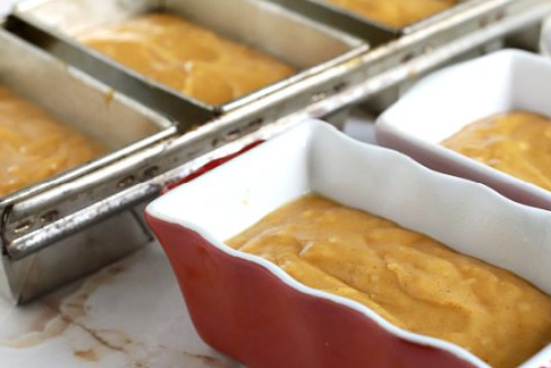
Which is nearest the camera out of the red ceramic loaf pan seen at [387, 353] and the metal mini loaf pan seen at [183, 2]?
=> the red ceramic loaf pan
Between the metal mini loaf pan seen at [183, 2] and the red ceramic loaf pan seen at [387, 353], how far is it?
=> 28.8 centimeters
